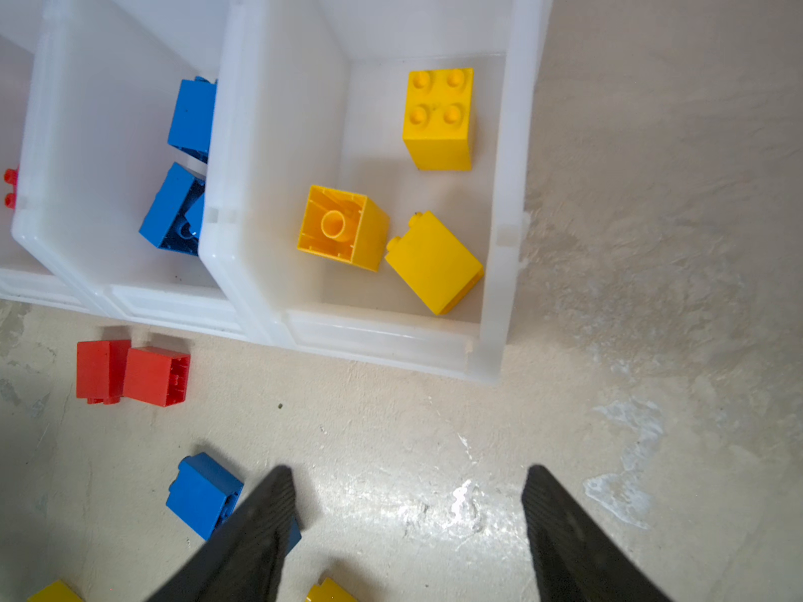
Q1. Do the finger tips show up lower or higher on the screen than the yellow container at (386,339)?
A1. lower

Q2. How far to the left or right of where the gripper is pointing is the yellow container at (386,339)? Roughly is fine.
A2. 1 centimeter left

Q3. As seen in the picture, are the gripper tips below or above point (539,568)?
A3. above

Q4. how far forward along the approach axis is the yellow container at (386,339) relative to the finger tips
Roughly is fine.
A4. 7 centimeters

